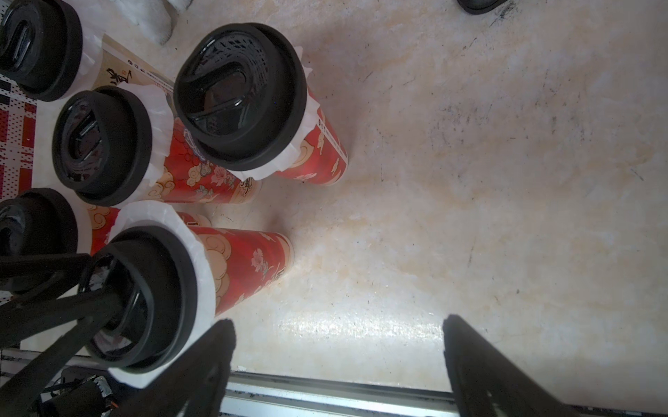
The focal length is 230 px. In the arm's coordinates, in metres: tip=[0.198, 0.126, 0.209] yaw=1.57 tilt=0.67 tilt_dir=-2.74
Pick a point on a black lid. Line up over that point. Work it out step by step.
Black lid: at (103, 136)
Spot straight below the gripper: (387, 274)
Offset right in the picture ≈ -0.176 m
Offset up in the picture ≈ 0.104 m
Picture right, in the arm's axes = (cos(yaw), sin(yaw)) = (cos(1.57), sin(1.57)) = (0.001, 1.000)
Picture up, in the arm's axes = (-sin(yaw), cos(yaw)) = (-1.000, 0.001)
Move = offset right · picture right + offset up · picture up = -0.176 · (0.001, 1.000) + 0.104 · (-1.000, 0.001) = (-0.104, -0.176) m
New position = tip + move = (0.198, 0.126) + (-0.104, -0.176) = (0.094, -0.050) m
Distance to move = √((-0.104)² + (-0.176)²) = 0.204 m
Lined up before the move (within 0.02 m)? 0.204 ≥ 0.02, so no
